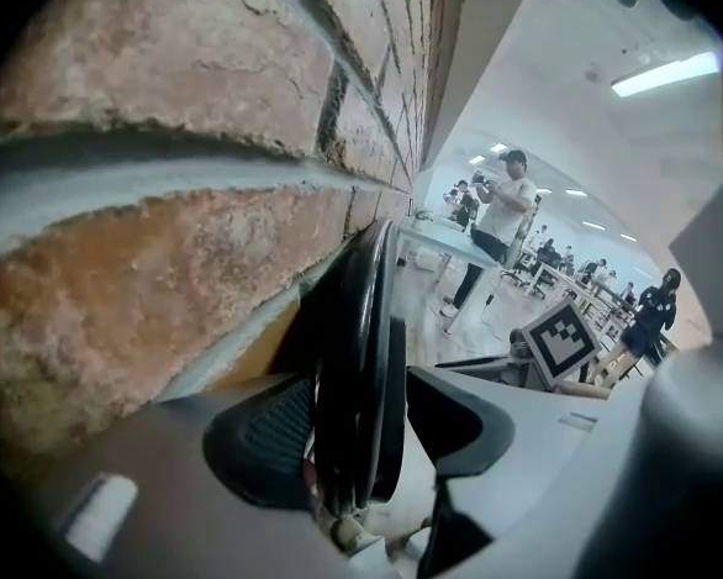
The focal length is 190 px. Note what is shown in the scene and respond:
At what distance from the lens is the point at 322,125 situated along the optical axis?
63 millimetres

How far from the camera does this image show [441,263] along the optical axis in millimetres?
2749

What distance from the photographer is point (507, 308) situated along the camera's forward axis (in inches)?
96.12

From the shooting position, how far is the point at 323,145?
72 millimetres

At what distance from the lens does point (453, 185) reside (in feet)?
11.27

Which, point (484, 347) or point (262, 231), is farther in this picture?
point (484, 347)

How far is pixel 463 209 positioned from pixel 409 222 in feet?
8.88

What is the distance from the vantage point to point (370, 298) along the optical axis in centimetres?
11.5

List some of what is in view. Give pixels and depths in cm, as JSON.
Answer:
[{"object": "chair", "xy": [362, 337], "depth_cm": 10.4}]

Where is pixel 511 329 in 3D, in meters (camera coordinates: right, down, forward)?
(1.880, 0.518, 1.970)

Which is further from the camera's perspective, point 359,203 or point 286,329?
point 359,203

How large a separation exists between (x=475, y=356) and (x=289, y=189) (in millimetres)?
1816

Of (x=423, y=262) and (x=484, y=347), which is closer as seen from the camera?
(x=484, y=347)

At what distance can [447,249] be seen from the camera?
1.26 m

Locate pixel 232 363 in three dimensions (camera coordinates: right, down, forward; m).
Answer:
(-0.052, 0.030, 0.065)

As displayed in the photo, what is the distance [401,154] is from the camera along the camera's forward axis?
0.30 m

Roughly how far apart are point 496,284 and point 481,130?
8.866 feet

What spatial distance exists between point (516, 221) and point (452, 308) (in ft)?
3.52
